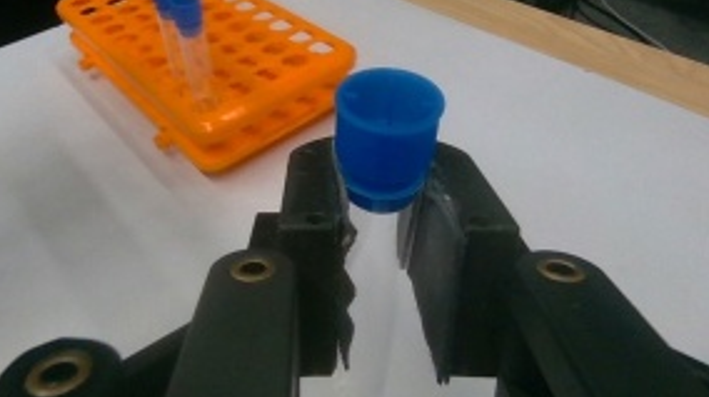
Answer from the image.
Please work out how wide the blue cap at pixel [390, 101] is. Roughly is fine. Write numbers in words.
thirteen millimetres
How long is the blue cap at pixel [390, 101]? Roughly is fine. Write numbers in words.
nineteen millimetres
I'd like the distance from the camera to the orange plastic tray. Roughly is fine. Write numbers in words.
three hundred forty-seven millimetres
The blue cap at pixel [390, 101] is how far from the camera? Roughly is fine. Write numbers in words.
seventy-one millimetres
